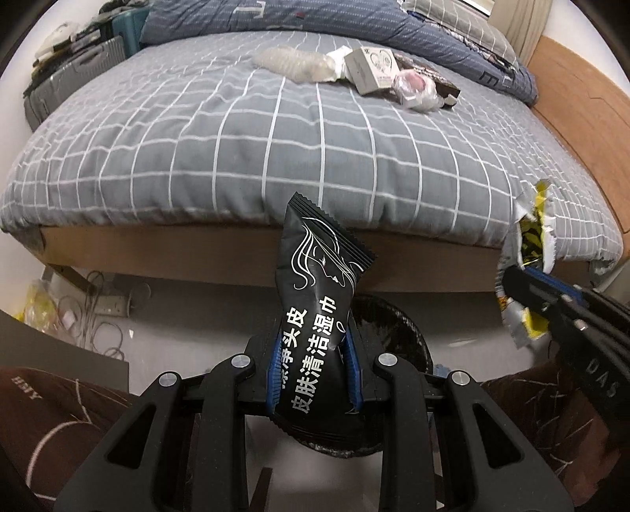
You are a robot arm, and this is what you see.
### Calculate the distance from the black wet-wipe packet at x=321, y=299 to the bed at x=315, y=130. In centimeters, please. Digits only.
17.3

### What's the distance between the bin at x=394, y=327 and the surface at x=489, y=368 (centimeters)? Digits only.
53.9

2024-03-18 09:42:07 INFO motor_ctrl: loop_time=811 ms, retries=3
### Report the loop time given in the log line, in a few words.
811 ms

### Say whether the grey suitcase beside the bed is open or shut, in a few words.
shut

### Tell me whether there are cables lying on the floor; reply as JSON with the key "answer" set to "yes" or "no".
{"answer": "yes"}

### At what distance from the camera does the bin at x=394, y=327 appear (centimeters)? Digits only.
42.5

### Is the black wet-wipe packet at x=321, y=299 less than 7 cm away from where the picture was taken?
no

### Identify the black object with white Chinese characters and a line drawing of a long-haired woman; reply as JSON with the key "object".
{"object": "wet wipe packet"}

